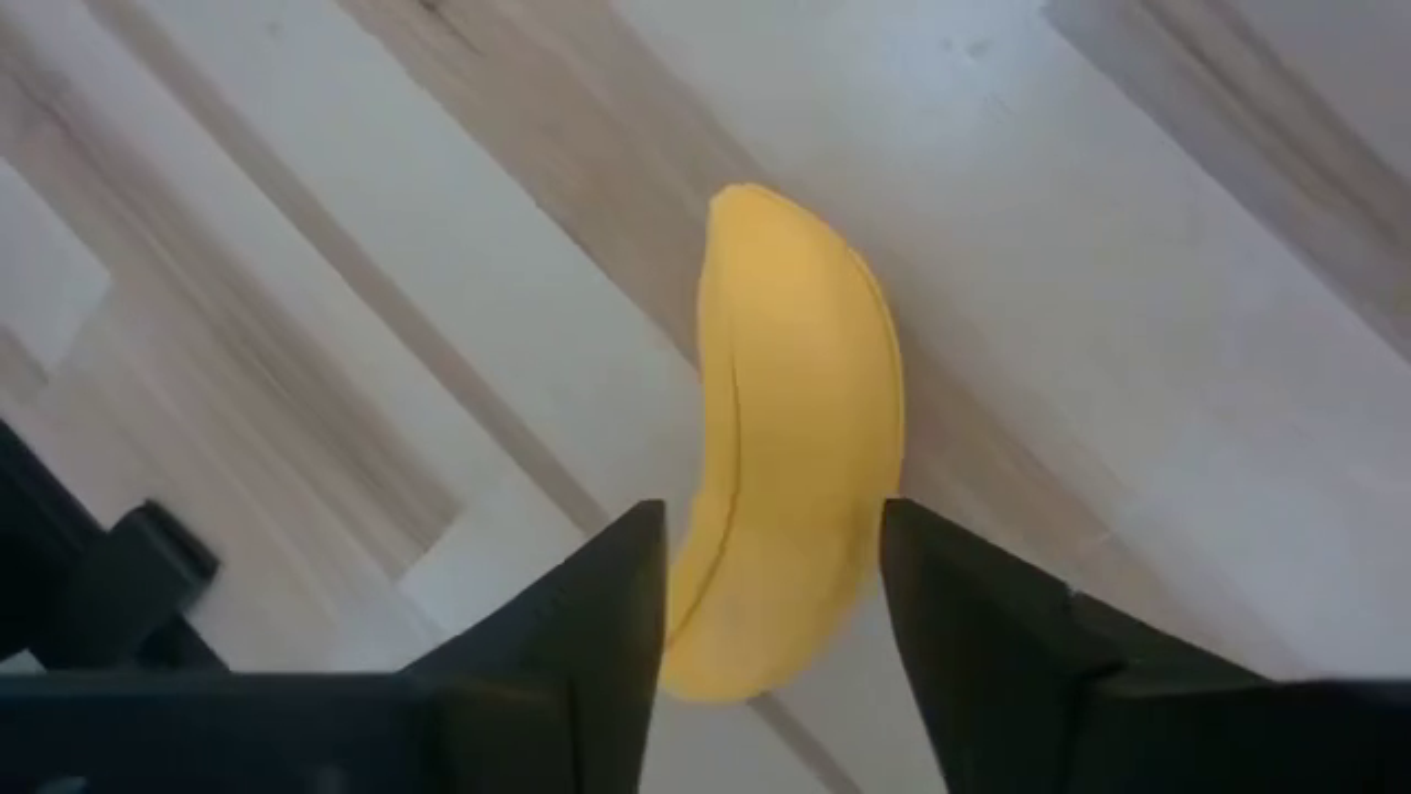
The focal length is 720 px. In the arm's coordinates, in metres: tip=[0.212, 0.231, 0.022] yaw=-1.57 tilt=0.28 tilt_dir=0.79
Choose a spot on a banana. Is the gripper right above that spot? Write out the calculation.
Banana: pixel (801, 360)
Going straight down, the gripper lands at: (778, 516)
Gap right in the image ≈ 0.002 m
Gap up in the image ≈ 0.024 m
Image right, in the arm's axes = (cos(yaw), sin(yaw)) = (cos(-1.57), sin(-1.57)) = (0.001, -1.000)
Image up, in the arm's axes = (-sin(yaw), cos(yaw)) = (1.000, 0.001)
Move = gap right * image right + gap up * image up = 0.002 * (0.001, -1.000) + 0.024 * (1.000, 0.001) = (0.024, -0.002) m
Goal = tip + move = (0.212, 0.231) + (0.024, -0.002) = (0.236, 0.229) m
Distance to move = sqrt(0.024^2 + (-0.002)^2) = 0.024 m
Lined up (within 0.02 m)? 0.024 >= 0.02, so no
